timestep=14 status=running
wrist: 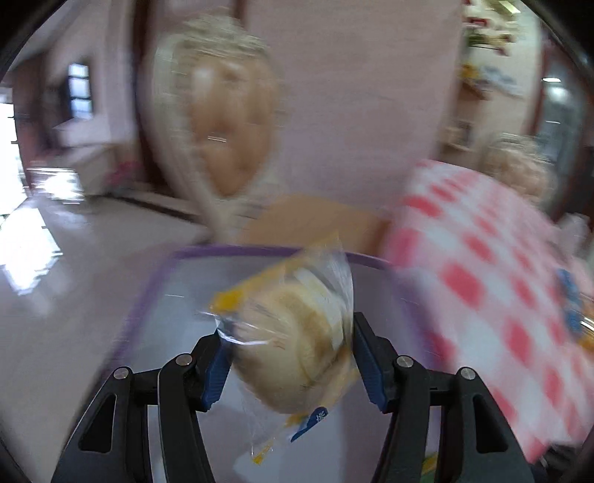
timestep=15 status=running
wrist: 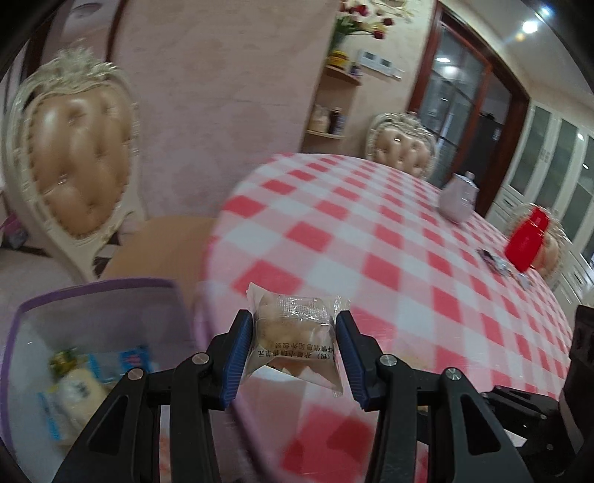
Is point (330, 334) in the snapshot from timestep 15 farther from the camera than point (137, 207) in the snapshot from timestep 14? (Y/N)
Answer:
N
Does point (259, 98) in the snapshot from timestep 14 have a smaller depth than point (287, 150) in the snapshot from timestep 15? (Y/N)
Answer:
Y
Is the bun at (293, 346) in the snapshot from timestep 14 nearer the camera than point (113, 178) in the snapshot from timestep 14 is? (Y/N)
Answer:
Y
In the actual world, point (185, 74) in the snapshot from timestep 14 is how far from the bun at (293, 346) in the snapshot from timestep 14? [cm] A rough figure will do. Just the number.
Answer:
45
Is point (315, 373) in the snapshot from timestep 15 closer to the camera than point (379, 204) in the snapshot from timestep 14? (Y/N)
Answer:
Y
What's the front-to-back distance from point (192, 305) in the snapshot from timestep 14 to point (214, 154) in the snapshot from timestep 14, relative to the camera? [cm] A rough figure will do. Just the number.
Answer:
16
